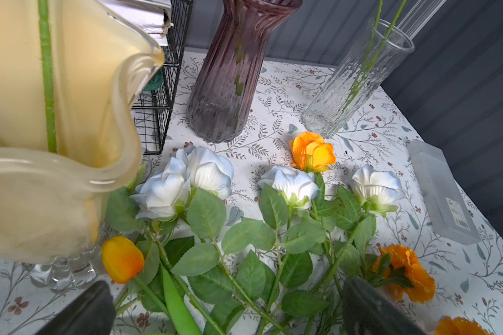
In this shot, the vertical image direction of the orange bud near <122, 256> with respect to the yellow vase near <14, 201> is down.
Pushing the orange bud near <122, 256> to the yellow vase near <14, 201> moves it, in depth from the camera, closer
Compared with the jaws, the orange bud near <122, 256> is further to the left in the image.
